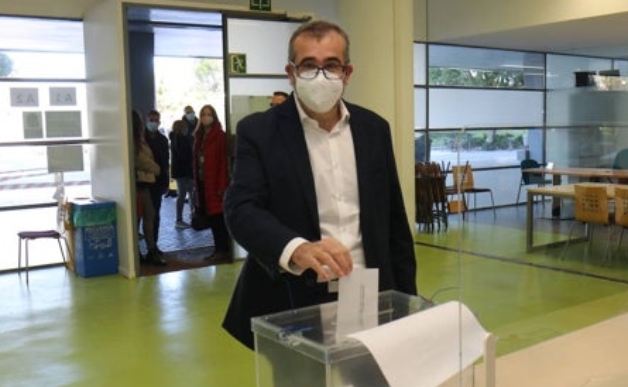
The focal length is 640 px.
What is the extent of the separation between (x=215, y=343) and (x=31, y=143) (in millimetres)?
3486

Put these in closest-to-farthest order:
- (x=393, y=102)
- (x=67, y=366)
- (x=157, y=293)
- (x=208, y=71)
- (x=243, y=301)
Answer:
(x=243, y=301) → (x=67, y=366) → (x=157, y=293) → (x=393, y=102) → (x=208, y=71)

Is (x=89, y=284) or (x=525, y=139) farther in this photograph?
(x=89, y=284)

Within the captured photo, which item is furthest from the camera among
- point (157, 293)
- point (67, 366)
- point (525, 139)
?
point (157, 293)

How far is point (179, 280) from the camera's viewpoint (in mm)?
6068

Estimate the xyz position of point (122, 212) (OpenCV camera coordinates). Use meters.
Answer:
(-1.85, 0.18, 6.21)

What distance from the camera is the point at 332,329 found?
1.34 m

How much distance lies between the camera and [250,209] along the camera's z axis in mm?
1614

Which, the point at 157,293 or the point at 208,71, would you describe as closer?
the point at 157,293

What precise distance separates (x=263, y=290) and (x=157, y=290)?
4.15m

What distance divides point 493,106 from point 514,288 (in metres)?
8.08

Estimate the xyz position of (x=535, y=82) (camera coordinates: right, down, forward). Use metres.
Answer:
(3.70, -1.85, 10.51)

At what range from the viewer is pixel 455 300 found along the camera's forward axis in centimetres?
126

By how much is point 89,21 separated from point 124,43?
3.11ft

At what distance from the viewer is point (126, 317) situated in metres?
4.94

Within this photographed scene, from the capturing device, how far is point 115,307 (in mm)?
5206

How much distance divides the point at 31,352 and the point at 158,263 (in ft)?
8.11

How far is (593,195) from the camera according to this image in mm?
2116

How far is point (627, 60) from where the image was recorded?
9.95 meters

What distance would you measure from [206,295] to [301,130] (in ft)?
13.1

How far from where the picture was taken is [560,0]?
7438 millimetres

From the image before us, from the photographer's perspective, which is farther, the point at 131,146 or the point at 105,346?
the point at 131,146

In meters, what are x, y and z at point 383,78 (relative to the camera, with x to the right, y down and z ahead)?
(0.80, -1.33, 7.31)
